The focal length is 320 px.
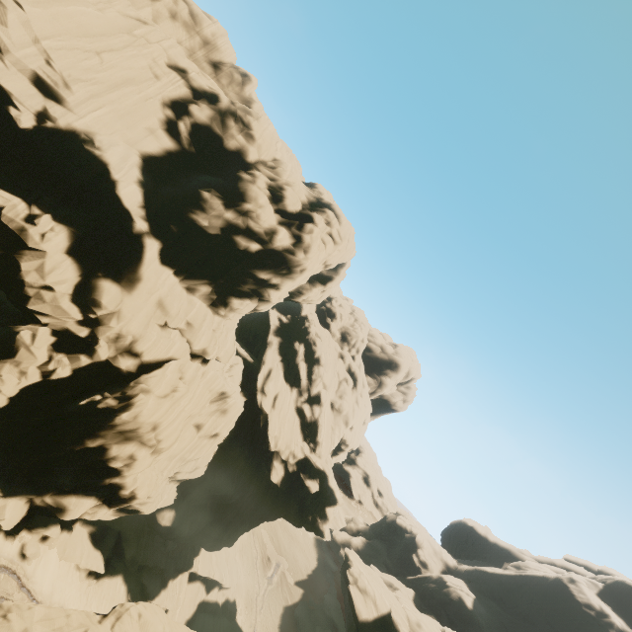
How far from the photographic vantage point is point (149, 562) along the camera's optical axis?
3316 centimetres

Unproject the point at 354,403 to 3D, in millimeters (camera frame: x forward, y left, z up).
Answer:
(51250, -6166, -14174)

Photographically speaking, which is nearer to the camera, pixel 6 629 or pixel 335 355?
pixel 6 629

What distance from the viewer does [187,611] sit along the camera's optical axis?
3688 centimetres

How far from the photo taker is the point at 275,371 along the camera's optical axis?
43.5m

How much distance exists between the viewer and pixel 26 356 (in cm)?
1845

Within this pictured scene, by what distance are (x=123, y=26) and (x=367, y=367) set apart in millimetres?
64018

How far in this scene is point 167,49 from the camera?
28250 millimetres

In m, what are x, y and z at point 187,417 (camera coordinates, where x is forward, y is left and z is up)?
(26.02, 10.61, -8.33)

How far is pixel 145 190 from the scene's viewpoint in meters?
23.5

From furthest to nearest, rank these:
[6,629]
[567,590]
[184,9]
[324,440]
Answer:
[567,590] → [324,440] → [184,9] → [6,629]

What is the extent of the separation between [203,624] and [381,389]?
49.0 metres

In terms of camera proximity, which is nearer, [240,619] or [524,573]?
[240,619]

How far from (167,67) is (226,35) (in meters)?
10.1

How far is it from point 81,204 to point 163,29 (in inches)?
804

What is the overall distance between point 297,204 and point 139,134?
45.7ft

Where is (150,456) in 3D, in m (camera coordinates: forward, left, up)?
(24.89, 13.03, -11.08)

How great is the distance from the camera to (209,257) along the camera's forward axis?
26484mm

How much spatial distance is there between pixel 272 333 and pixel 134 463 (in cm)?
2714

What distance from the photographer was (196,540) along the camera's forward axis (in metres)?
38.7

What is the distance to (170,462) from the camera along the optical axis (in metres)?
30.1

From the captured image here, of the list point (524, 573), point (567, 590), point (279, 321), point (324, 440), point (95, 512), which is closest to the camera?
point (95, 512)
